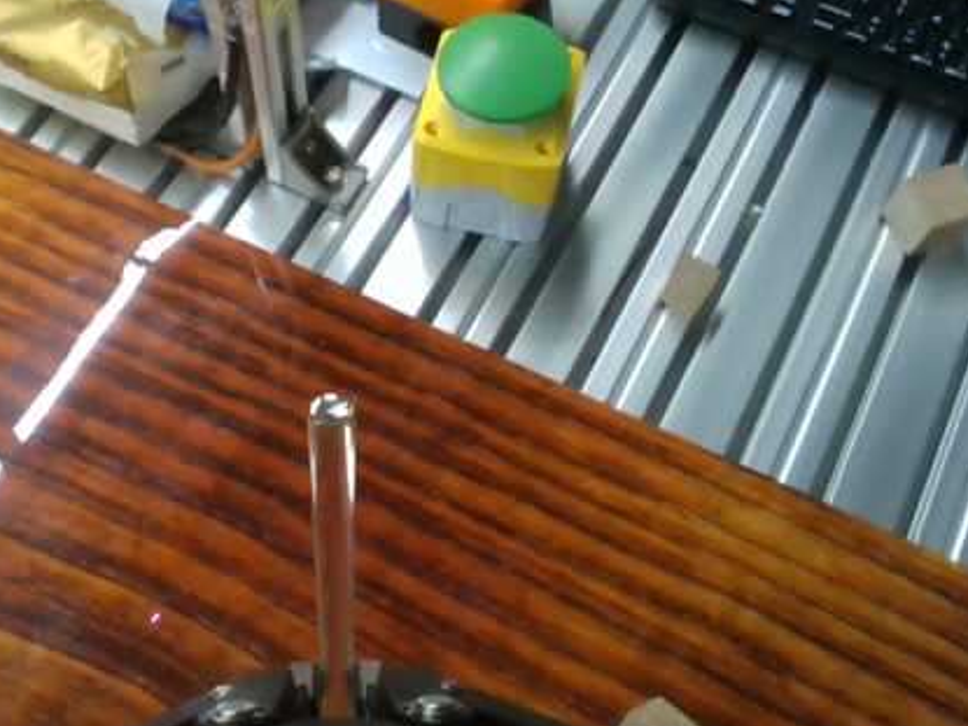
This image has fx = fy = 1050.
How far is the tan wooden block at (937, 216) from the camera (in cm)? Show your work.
Actual span ≈ 3.9 cm
Opposite edges: (914, 178), (954, 244)
Span in the image = √((954 − 914)² + (244 − 178)²) = 77 px
Depth = focal length × actual span / span in the image = 1050 × 3.9 / 77 = 53.2 cm
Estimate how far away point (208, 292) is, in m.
0.520
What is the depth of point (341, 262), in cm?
52.7
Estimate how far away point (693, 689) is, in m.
0.442
